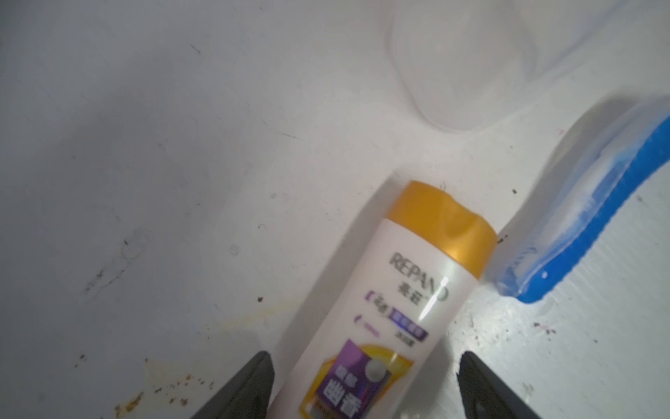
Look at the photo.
<question>Determine the lateral and vertical displacement of the end effector required to align it with the white tube at <398, 298> in the gripper frame. (in centimeters)</question>
<answer>right 1.4, then up 3.2</answer>
